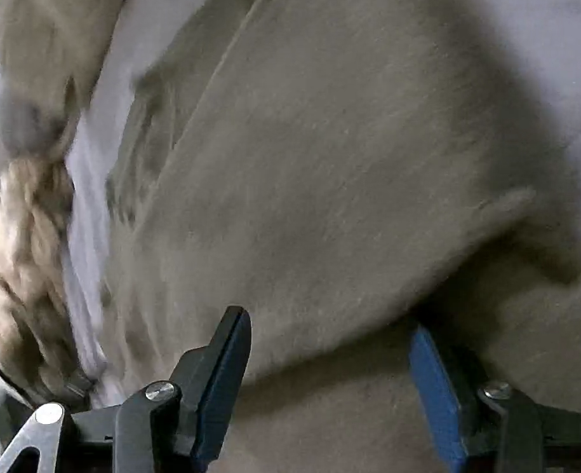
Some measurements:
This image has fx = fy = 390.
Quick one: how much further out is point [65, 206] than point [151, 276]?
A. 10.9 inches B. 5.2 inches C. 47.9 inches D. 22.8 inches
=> A
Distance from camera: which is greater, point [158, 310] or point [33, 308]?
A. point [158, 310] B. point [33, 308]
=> B
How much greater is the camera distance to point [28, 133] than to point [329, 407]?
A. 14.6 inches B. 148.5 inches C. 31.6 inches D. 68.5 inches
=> A
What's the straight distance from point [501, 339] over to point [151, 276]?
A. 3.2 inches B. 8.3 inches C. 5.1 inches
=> B
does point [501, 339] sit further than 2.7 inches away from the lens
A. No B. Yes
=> B
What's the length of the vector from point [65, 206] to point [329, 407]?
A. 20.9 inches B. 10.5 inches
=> A
